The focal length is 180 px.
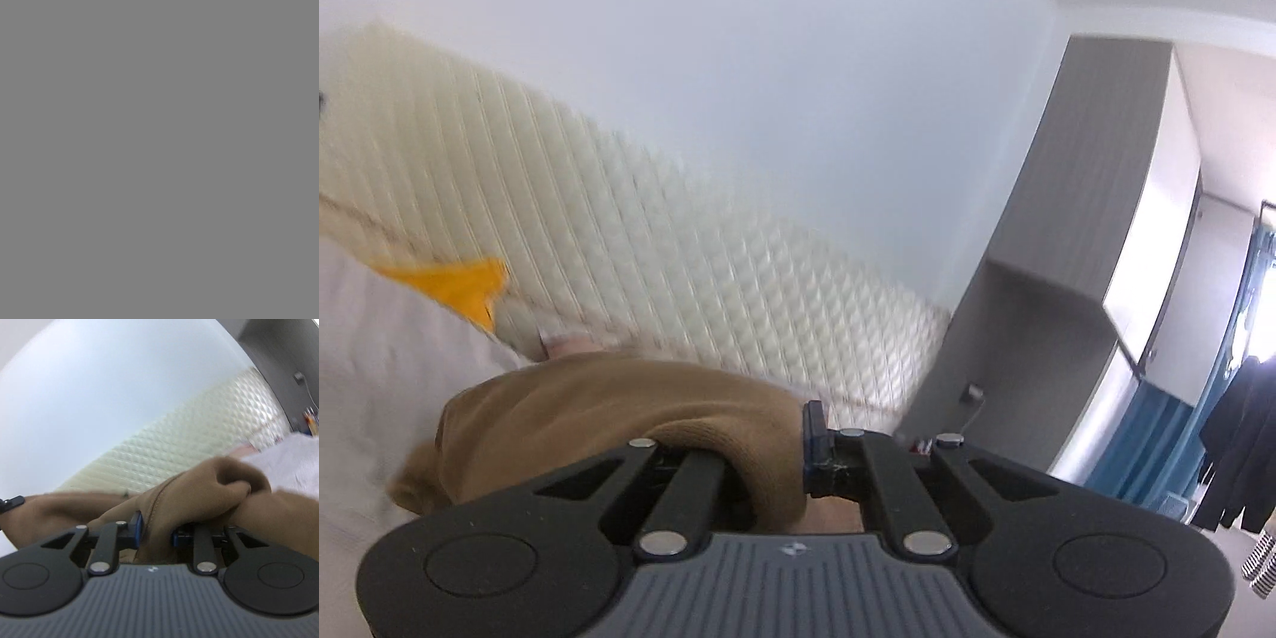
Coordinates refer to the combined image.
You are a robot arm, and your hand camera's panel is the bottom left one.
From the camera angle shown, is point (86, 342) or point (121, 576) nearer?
point (121, 576)

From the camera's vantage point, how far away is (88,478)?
3.634 ft

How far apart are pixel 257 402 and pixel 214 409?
0.984 ft

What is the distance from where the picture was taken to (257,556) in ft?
0.195

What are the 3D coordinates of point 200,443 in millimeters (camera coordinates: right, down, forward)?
(233, -194, 995)

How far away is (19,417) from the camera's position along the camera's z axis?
47.08 inches

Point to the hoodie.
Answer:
(200, 491)

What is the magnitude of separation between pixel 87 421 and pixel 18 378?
996mm

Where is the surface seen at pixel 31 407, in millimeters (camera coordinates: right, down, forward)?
(-1078, -594, 1178)

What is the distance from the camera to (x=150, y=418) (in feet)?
3.652

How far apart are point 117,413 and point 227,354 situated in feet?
2.930

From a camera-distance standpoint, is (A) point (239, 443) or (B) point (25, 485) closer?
(A) point (239, 443)

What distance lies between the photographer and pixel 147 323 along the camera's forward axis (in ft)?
3.356

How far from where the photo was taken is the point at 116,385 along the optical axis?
3.652 feet

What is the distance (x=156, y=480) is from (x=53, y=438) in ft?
2.845

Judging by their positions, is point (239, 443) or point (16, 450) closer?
point (239, 443)

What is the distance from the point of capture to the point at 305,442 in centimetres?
58.8

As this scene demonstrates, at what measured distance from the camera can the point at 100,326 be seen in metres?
1.046
